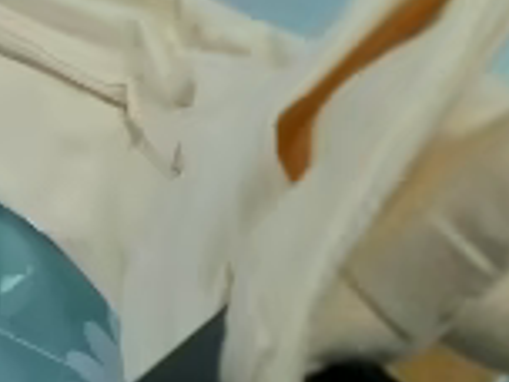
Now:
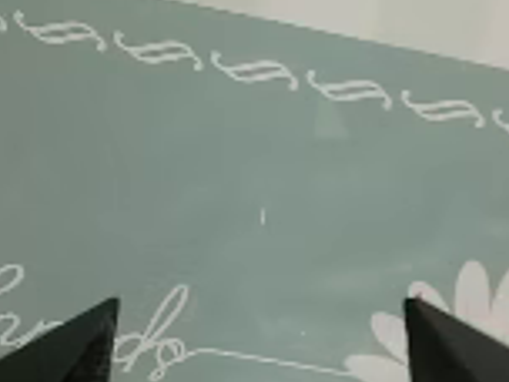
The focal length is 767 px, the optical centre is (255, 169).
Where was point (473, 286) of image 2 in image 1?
out of view
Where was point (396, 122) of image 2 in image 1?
out of view
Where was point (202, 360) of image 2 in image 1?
out of view
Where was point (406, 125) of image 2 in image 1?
out of view
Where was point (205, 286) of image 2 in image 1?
out of view
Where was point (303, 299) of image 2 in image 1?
out of view
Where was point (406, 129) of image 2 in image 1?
out of view
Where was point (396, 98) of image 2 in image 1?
out of view
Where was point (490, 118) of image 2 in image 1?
out of view
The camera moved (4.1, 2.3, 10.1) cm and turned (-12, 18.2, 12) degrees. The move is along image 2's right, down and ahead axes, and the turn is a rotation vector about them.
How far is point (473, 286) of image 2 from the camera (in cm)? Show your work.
Match in image 1: out of view, so can't triangulate
Estimated depth ≈ 30.4 cm
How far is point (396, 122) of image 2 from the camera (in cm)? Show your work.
Match in image 1: out of view, so can't triangulate
Estimated depth ≈ 28.9 cm
